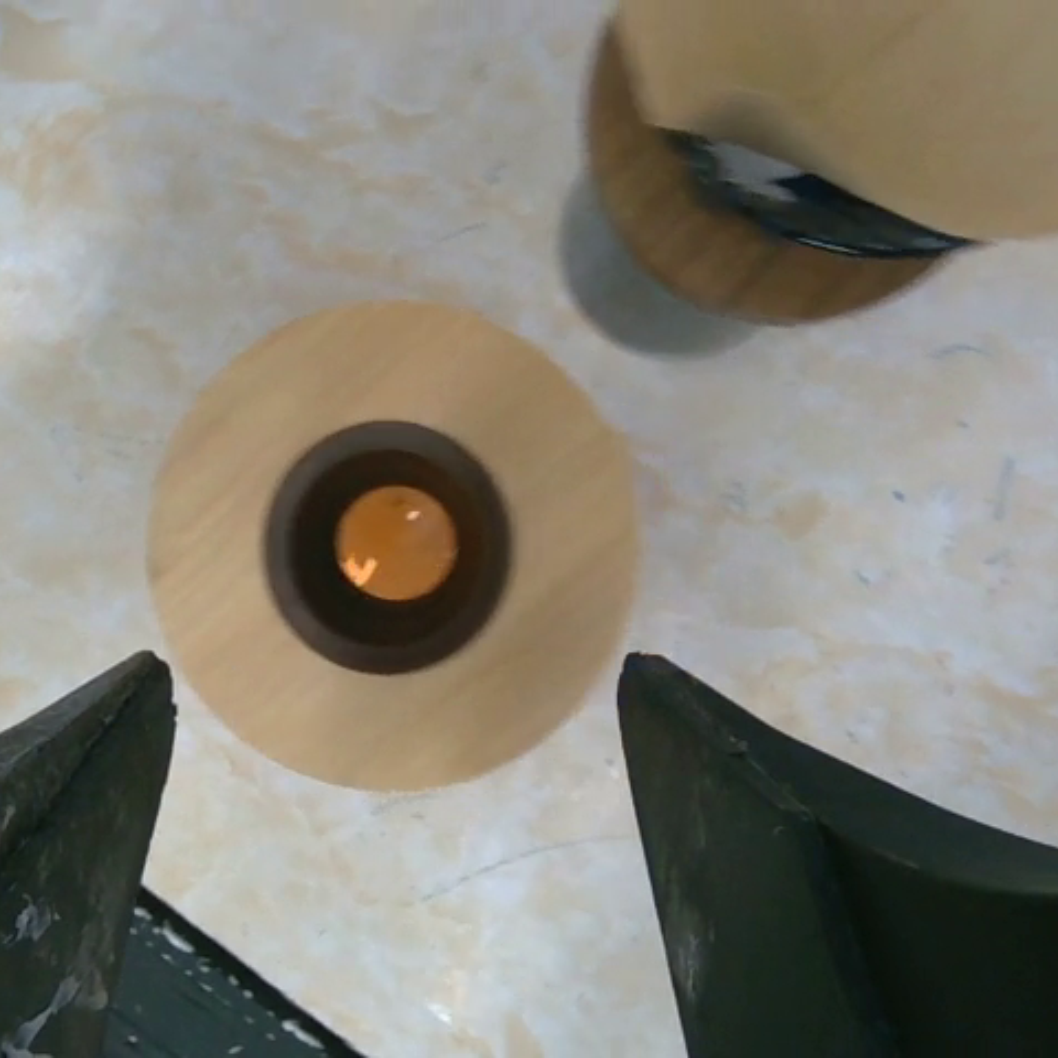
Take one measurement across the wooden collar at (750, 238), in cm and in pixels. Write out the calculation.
Real size ≈ 7.7 cm
Endpoints: (586, 115), (849, 312)
Size in the image = sqrt((849 - 586)^2 + (312 - 115)^2) = 329 px
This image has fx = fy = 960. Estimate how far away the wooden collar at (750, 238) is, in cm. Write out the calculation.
Distance = focal length * real size / size in the image = 960 * 7.7 / 329 = 22.5 cm
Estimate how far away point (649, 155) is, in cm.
22.1
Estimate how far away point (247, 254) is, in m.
0.371
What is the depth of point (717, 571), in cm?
36.7
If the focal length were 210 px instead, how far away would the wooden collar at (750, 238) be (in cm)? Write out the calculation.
Distance = focal length * real size / size in the image = 210 * 7.7 / 329 = 4.9 cm
